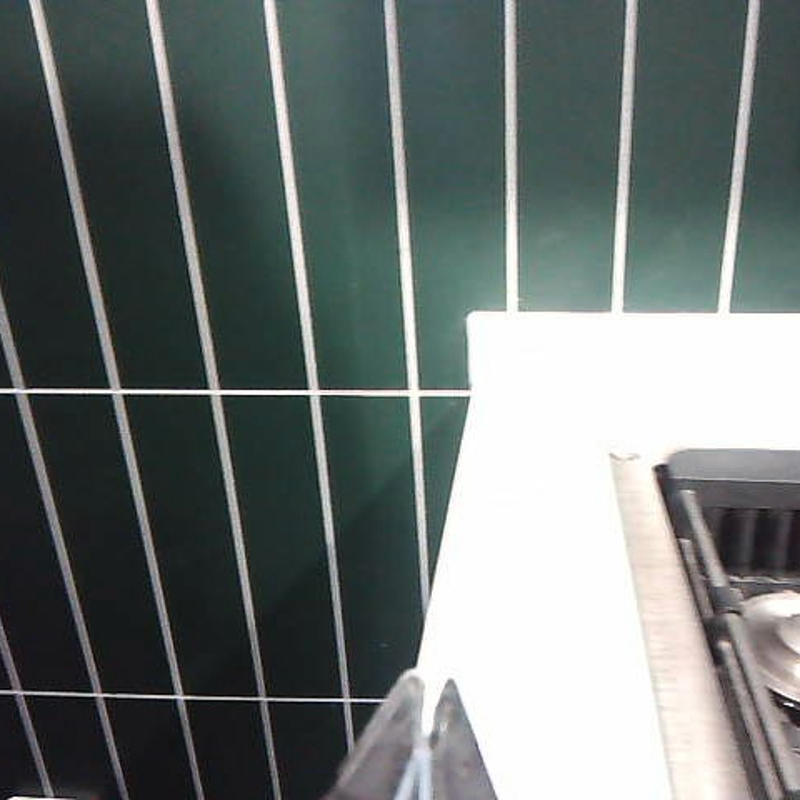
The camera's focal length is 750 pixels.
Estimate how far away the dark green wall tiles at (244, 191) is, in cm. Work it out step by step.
Physical size ≈ 6.5 cm
Edges: (191, 198), (280, 188)
Size in the image = sqrt((280 - 191)^2 + (198 - 188)^2) = 90 px
Distance from the camera = focal length * physical size / size in the image = 750 * 6.5 / 90 = 54.2 cm
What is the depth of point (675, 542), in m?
0.397
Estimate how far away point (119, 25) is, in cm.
49.8
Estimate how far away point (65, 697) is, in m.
0.709
